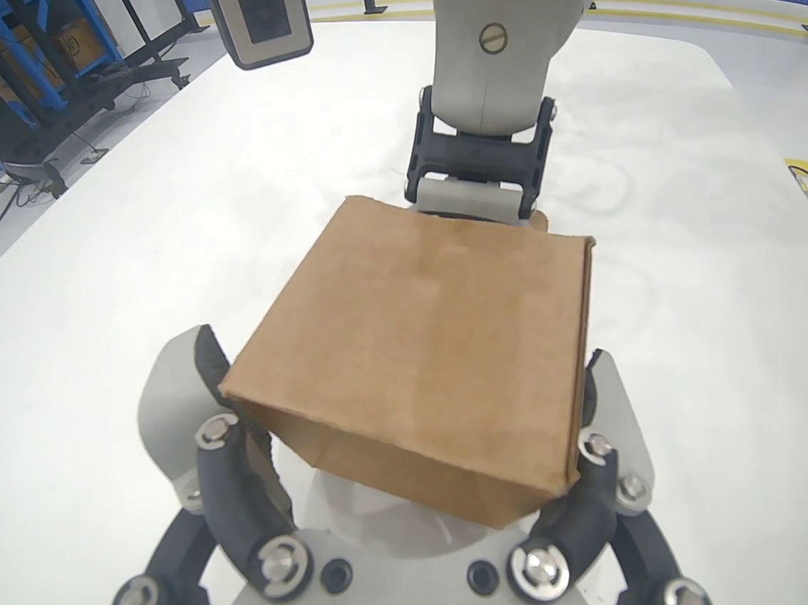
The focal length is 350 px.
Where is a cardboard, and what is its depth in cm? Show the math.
Location: (416, 360)
Opposite edges: (255, 331), (582, 390)
Apparent span = sqrt((582 - 255)^2 + (390 - 331)^2) = 332 px
Real span: about 8.4 cm
Depth = focal length * real span / apparent span = 350 * 8.4 / 332 = 8.9 cm
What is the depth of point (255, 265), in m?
0.216
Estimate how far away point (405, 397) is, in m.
0.080
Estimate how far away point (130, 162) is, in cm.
29.6
